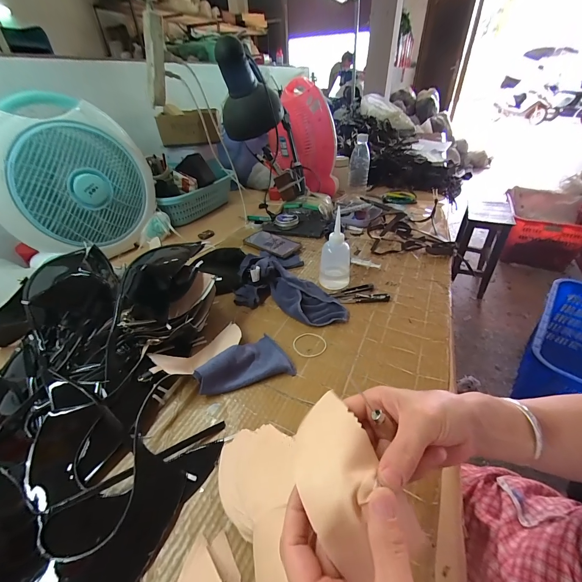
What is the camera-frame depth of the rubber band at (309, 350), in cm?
49.5
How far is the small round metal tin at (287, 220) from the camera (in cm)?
83.8
